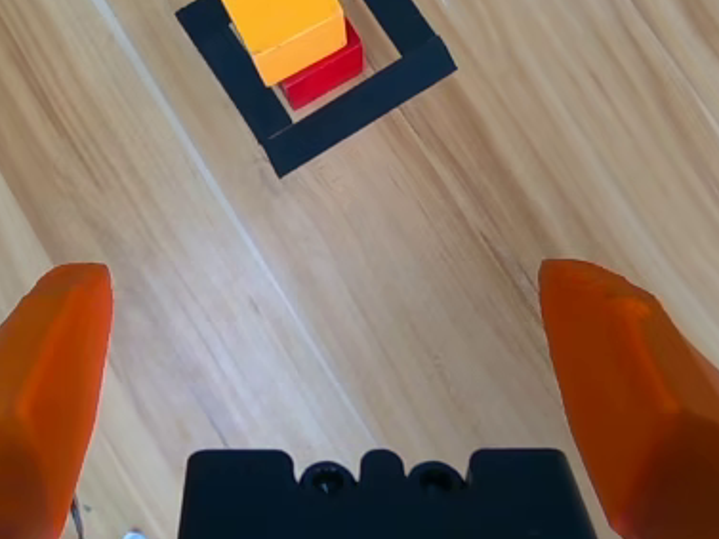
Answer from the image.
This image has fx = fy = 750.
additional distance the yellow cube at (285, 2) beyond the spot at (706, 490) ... 185 mm.
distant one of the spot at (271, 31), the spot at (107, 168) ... The spot at (107, 168).
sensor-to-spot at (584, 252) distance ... 361 mm.
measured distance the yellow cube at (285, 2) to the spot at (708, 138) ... 212 mm.
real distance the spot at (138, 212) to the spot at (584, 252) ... 216 mm.
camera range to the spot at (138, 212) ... 364 mm.
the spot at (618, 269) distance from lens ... 361 mm.
